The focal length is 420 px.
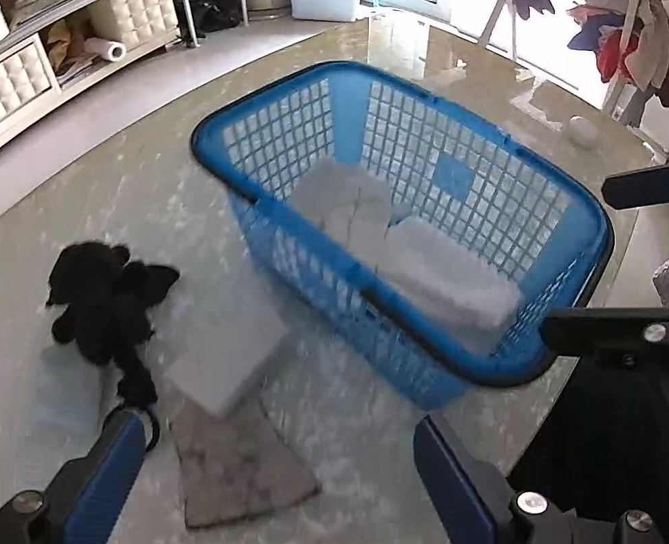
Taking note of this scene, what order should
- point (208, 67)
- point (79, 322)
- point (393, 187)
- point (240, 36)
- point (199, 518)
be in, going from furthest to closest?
point (240, 36) > point (208, 67) > point (393, 187) > point (79, 322) > point (199, 518)

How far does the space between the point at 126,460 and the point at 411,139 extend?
33.4 centimetres

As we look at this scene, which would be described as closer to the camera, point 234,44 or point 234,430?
point 234,430

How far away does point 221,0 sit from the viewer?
5.378ft

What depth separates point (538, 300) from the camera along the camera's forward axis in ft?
0.951

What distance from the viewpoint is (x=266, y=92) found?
1.008ft

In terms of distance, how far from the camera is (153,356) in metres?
0.318

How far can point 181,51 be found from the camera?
1.561 meters

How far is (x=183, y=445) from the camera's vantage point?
277mm

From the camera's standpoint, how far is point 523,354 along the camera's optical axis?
0.190 m

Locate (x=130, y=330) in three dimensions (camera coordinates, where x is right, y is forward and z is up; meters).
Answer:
(-0.154, 0.288, -0.043)

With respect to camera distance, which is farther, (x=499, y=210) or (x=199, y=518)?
(x=499, y=210)

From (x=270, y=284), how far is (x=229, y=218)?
9.3 cm

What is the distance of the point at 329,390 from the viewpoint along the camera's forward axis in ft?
1.015

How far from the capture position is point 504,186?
30.9 centimetres

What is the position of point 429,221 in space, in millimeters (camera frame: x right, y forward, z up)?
(90, 383, 48)

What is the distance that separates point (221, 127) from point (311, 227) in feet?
0.395

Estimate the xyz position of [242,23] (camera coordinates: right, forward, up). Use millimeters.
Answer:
(-391, 1704, 1199)

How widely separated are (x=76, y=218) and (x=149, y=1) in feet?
4.846

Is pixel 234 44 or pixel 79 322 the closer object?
pixel 79 322

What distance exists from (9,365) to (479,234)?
0.452 meters

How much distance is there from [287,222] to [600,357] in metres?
0.173

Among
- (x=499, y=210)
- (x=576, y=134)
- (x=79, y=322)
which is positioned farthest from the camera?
(x=576, y=134)
